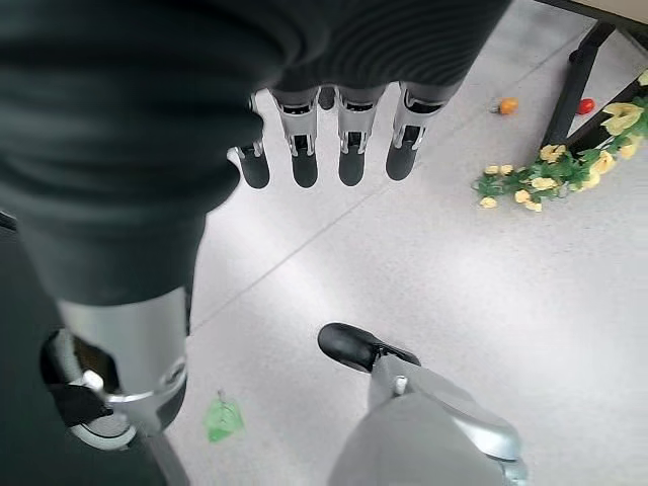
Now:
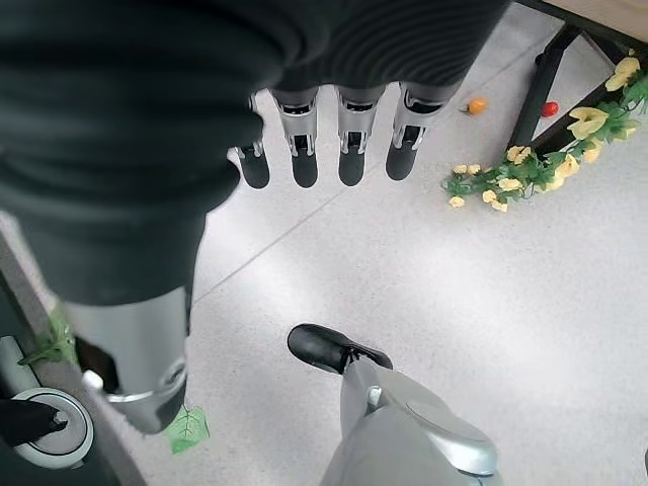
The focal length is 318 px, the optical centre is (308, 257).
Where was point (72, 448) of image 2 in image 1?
[119, 432]
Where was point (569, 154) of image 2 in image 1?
[604, 151]
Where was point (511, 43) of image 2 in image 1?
[543, 41]
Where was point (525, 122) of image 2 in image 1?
[560, 120]
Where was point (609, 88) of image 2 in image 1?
[642, 82]
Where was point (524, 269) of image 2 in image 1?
[562, 271]
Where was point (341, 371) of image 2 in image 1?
[370, 368]
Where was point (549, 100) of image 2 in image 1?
[584, 97]
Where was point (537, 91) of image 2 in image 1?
[571, 89]
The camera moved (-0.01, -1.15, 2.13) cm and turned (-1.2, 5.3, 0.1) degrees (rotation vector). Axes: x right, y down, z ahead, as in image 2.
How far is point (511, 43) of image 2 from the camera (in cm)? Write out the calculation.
Same point in image 1: (543, 41)
Lens distortion: small
Without the rotation = (543, 41) rotated by (1.2, -5.3, -0.1) degrees = (503, 44)
Shift in x = 503 - 511 = -8 px, too small to triangulate
Depth ≈ 67.6 cm
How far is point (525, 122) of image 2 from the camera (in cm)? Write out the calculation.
Same point in image 1: (560, 120)
Lens distortion: small
Without the rotation = (560, 120) rotated by (1.2, -5.3, -0.1) degrees = (517, 121)
Shift in x = 517 - 525 = -8 px, too small to triangulate
Depth ≈ 60.7 cm
